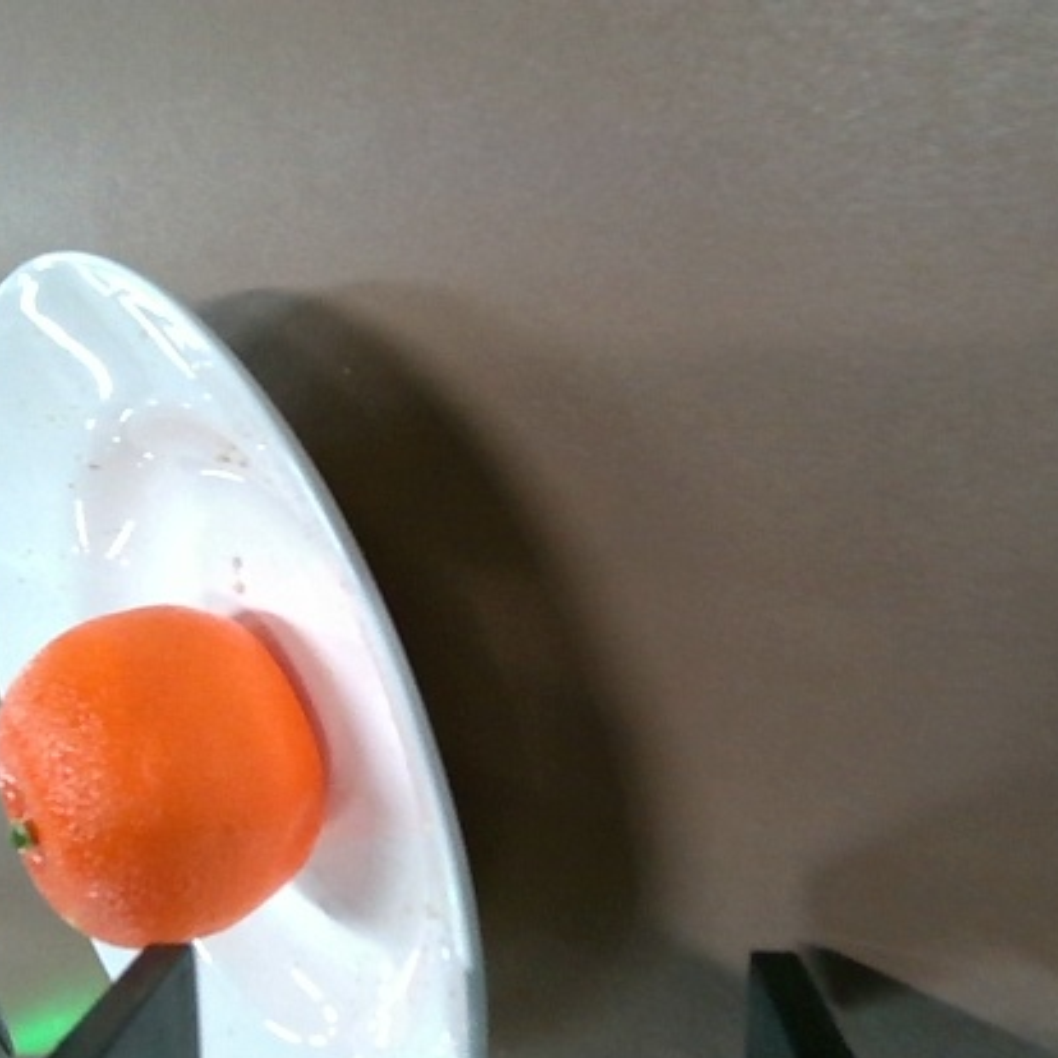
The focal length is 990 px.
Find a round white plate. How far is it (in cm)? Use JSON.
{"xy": [134, 471], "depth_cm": 24.1}
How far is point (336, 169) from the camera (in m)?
0.174
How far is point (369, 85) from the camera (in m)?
0.162
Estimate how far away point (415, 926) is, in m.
0.213
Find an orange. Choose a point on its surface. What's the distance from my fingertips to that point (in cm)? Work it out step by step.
Where the fingertips would meet: pixel (480, 977), depth ≈ 16.4 cm
Orange: pixel (157, 739), depth ≈ 19.2 cm
Forward = object depth - fingertip depth = 19.2 - 16.4 = 2.8 cm
Right of the fingertips ≈ -6.5 cm
Down from the fingertips ≈ -3.6 cm
Distance = √(forward² + right² + down²) = √(2.8² + (-6.5)² + (-3.6)²) = 7.9 cm
